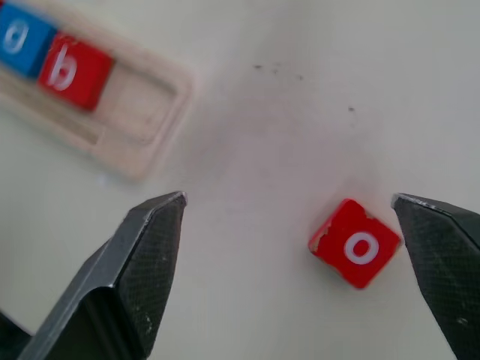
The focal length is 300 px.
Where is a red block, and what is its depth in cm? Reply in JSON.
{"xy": [354, 243], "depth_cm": 13.6}
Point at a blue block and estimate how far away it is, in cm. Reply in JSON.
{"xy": [27, 35], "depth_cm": 14.8}
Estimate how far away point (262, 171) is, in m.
0.152
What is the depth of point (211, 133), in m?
0.153
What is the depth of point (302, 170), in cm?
15.0
